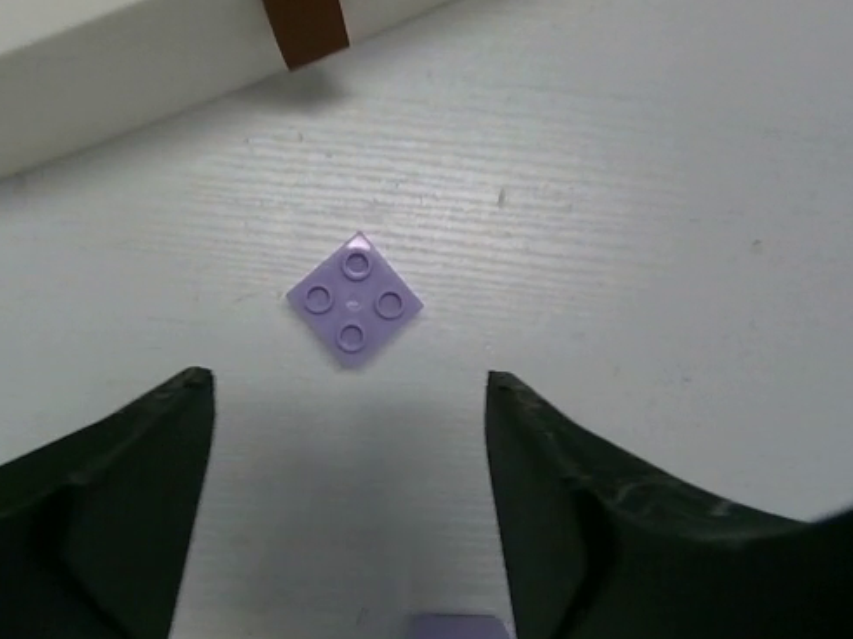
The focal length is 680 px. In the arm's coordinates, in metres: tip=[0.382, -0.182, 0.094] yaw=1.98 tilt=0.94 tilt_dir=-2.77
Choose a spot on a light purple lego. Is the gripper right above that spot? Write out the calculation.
Light purple lego: at (355, 301)
Where the gripper would land: (346, 370)
Error right in the image ≈ 0.003 m
Error up in the image ≈ 0.024 m
Image right, in the arm's axes = (cos(yaw), sin(yaw)) = (cos(1.98), sin(1.98)) = (-0.398, 0.917)
Image up, in the arm's axes = (-sin(yaw), cos(yaw)) = (-0.917, -0.398)
Move = error right * image right + error up * image up = 0.003 * (-0.398, 0.917) + 0.024 * (-0.917, -0.398) = (-0.023, -0.007) m
Target = tip + move = (0.382, -0.182) + (-0.023, -0.007) = (0.359, -0.189) m
Distance to move = sqrt((-0.023)^2 + (-0.007)^2) = 0.024 m
Lined up (within 0.02 m)? 0.024 >= 0.02, so no
